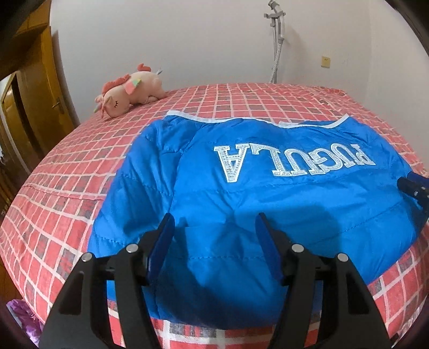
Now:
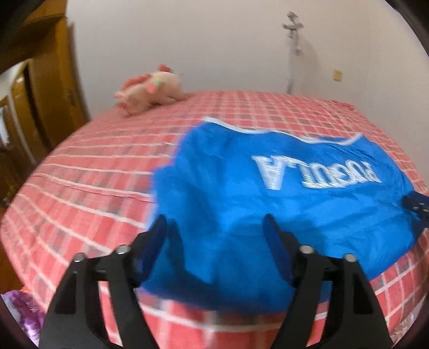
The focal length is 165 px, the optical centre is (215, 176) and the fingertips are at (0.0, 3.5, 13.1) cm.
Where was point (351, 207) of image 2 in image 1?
[337, 197]
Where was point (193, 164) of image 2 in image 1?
[147, 161]
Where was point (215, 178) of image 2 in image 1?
[171, 174]
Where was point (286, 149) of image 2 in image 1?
[255, 136]
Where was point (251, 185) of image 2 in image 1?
[209, 179]
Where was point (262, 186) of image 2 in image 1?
[221, 178]
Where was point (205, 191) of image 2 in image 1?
[158, 188]
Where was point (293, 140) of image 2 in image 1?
[266, 125]
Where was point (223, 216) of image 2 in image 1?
[177, 215]
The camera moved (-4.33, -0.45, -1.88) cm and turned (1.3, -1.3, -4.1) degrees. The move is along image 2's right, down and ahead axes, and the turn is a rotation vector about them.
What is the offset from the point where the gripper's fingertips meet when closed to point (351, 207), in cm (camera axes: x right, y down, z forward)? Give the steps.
Match in image 1: (337, 197)
Lens distortion: too large to triangulate
Estimated depth ~ 13.8 cm
Right of the camera ~ 15.4 cm
Down from the camera ~ 3.5 cm
Offset = (right, down, depth) - fingertips = (15.4, 3.5, 13.8) - (0.0, 3.5, 13.1) = (15.4, 0.0, 0.7) cm
If I closed now, would that point be between the fingertips? no
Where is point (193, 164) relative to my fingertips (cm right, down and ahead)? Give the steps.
Match in image 1: (147, 161)
Lens distortion: too large to triangulate
Estimated depth ~ 19.0 cm
Right of the camera = (x - centre x) * depth / focal length = (193 - 215) * 19.0 / 165 = -2.5 cm
Down from the camera = (y - centre y) * depth / focal length = (164 - 176) * 19.0 / 165 = -1.4 cm
Offset = (right, down, depth) - fingertips = (-2.5, -1.4, 19.0) - (0.0, 3.5, 13.1) = (-2.5, -4.9, 5.9) cm
If I closed now, would that point be between the fingertips? no
